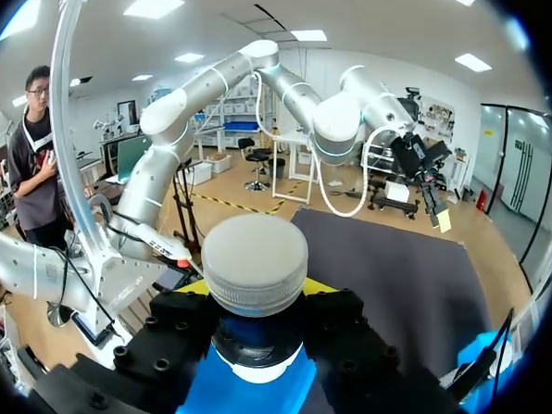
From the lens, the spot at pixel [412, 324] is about 10.7 inches away.
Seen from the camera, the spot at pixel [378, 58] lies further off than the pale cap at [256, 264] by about 109.5 inches.
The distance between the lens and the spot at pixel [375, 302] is 13.3 inches.
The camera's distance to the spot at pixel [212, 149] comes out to 165.2 inches.
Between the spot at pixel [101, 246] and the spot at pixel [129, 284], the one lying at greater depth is the spot at pixel [129, 284].
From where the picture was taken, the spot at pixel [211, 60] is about 146.9 inches away.
